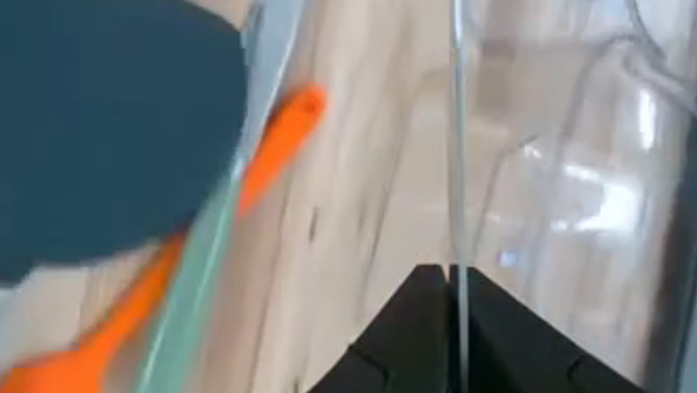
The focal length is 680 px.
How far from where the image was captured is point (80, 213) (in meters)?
0.24

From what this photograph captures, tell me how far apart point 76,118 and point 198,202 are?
0.06 m

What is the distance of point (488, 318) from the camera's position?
0.267 feet

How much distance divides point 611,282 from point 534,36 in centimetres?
18.1

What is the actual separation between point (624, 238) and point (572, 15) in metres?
0.16

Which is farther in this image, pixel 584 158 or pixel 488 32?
pixel 584 158

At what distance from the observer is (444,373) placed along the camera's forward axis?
0.07 m

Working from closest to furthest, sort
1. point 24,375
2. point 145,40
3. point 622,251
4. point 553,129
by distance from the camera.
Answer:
1. point 145,40
2. point 24,375
3. point 553,129
4. point 622,251

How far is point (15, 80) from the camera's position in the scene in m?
0.21

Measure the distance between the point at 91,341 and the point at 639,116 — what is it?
365mm

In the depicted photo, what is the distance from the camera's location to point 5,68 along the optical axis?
0.21 meters

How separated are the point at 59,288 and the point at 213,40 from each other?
0.11 metres

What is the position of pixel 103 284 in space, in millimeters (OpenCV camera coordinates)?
(-91, 33, 260)

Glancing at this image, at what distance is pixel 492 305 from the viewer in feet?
0.28

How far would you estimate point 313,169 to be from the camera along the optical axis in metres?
0.31

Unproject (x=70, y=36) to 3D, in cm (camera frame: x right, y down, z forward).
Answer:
(-8.4, -4.9, 21.0)

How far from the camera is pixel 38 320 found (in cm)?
24.8

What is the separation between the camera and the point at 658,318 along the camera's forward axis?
1.594 feet

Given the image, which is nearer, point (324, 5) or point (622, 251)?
point (324, 5)

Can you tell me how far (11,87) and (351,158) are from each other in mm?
150

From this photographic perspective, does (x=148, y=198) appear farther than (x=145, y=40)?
Yes

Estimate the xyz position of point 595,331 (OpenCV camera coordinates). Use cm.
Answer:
(16.5, 8.9, 44.7)

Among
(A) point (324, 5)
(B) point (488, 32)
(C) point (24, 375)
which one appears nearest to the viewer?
(C) point (24, 375)
